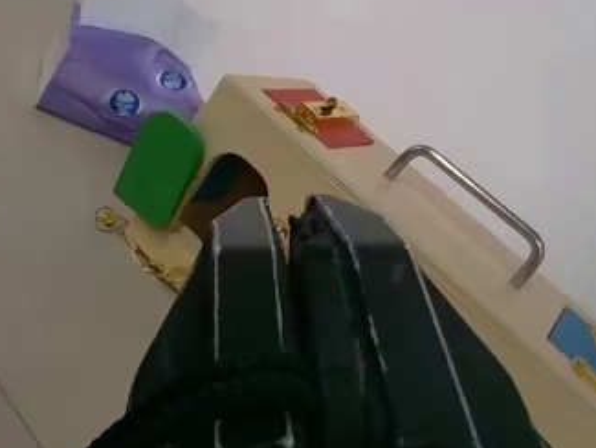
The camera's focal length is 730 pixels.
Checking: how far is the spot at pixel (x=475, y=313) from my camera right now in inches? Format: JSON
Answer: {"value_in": 14.9}
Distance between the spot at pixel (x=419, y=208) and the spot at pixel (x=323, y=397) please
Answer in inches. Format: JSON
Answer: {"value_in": 14.7}
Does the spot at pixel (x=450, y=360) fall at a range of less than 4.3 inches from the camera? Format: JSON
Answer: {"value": true}
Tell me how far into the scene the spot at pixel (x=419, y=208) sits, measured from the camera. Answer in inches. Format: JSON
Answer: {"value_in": 17.0}
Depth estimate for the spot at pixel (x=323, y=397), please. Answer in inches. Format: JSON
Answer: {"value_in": 2.5}
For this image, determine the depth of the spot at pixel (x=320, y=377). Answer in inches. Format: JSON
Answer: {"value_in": 2.6}
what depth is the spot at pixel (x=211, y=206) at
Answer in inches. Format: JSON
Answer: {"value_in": 16.9}
